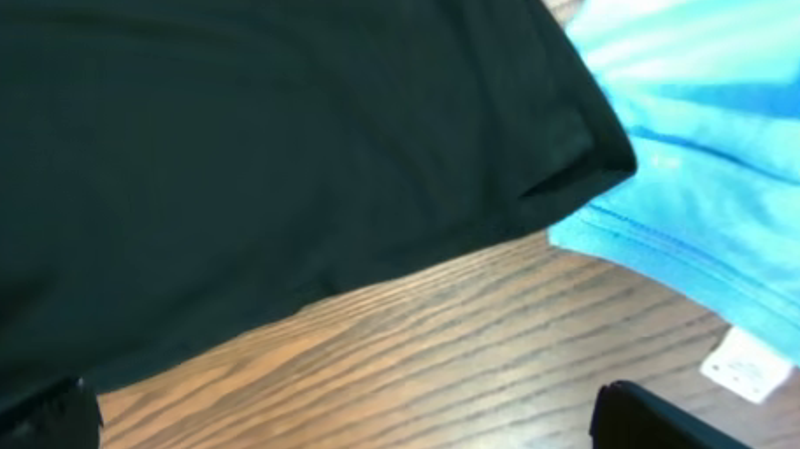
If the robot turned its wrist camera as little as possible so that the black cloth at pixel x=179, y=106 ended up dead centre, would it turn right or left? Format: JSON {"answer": "left"}
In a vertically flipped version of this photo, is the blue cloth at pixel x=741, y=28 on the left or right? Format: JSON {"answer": "right"}
